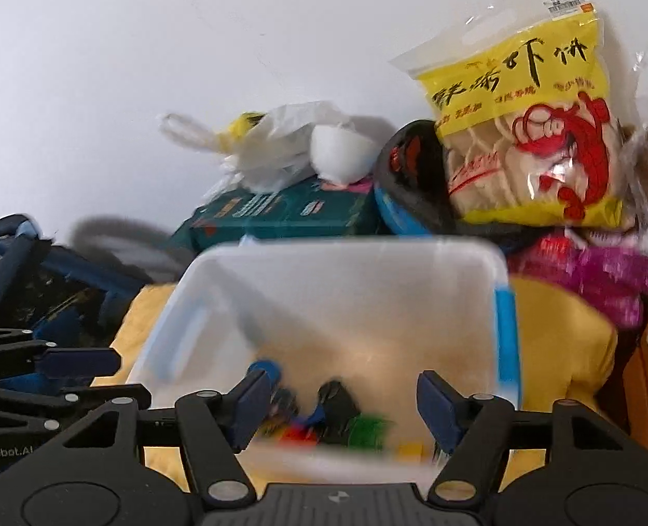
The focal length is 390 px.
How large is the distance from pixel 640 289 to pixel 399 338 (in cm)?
26.1

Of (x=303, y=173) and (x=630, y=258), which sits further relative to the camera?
(x=303, y=173)

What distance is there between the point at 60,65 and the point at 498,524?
0.983m

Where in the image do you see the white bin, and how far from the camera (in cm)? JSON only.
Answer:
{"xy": [484, 255], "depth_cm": 27.0}

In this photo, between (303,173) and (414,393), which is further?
(303,173)

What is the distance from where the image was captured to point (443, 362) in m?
0.361

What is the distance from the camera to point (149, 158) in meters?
0.757

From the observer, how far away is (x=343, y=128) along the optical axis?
1.550 ft

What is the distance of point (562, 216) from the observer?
330 mm

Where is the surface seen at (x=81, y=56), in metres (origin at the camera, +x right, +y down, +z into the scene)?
(-0.515, -0.443, 0.610)

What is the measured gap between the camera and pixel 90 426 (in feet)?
0.231

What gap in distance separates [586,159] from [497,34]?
0.651ft

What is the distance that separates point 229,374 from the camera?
37.6 cm

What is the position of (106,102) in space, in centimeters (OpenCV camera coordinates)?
(-46.5, -34.8, 68.0)

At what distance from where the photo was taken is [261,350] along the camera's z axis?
41.8 cm

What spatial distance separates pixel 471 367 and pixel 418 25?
432 millimetres

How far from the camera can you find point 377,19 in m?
0.452
